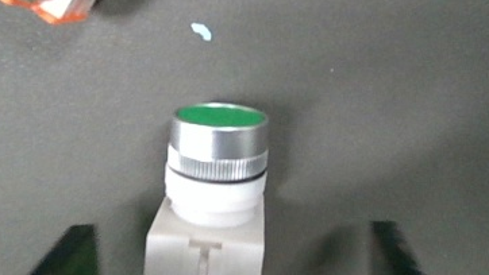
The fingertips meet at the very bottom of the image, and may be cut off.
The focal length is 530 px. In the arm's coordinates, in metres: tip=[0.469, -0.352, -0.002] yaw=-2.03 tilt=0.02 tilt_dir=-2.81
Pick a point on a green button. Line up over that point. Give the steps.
Green button: pixel (208, 241)
Spot straight below the gripper: (236, 262)
Gap right in the picture ≈ -0.005 m
Gap up in the picture ≈ 0.020 m
Picture right, in the arm's axes = (cos(yaw), sin(yaw)) = (cos(-2.03), sin(-2.03)) = (-0.443, -0.896)
Picture up, in the arm's axes = (-sin(yaw), cos(yaw)) = (0.896, -0.443)
Move = gap right * picture right + gap up * picture up = -0.005 * (-0.443, -0.896) + 0.020 * (0.896, -0.443) = (0.020, -0.004) m
Target = tip + move = (0.469, -0.352) + (0.020, -0.004) = (0.489, -0.356) m
Distance to move = sqrt(0.020^2 + (-0.004)^2) = 0.02040 m
Already lined up (within 0.02 m)? 0.02040 >= 0.02, so no
